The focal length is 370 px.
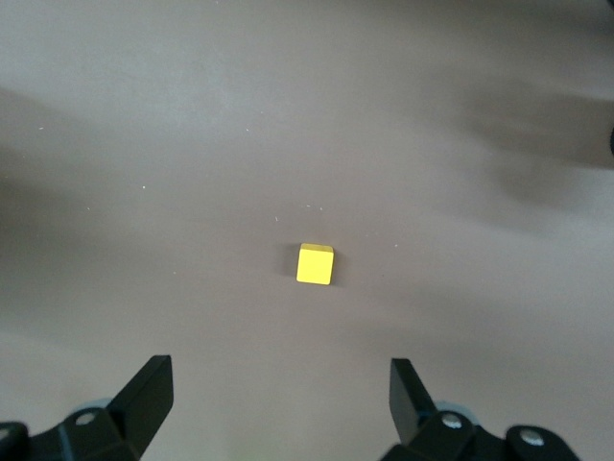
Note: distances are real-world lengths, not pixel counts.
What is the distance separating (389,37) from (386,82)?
0.062 meters

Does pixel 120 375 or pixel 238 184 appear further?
pixel 120 375

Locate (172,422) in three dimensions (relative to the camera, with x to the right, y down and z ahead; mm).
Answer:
(-247, 342, 662)

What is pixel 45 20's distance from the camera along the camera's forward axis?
565 mm

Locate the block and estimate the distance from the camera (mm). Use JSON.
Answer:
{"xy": [317, 264], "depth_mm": 553}

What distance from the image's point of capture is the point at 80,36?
0.566 meters

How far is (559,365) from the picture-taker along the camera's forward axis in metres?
0.595

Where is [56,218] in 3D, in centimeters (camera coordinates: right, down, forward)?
(-42.4, -2.3, 61.5)

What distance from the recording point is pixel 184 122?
0.576m

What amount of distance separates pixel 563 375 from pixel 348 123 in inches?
20.97

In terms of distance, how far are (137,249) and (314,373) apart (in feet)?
1.185

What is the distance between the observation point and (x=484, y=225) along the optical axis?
569 mm

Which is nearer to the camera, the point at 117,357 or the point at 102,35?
the point at 102,35

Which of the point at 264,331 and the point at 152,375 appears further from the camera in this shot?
the point at 264,331

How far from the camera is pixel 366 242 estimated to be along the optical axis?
0.587m

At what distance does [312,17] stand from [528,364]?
0.638 m

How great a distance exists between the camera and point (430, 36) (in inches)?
20.91

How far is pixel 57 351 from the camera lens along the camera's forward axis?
65.4 centimetres
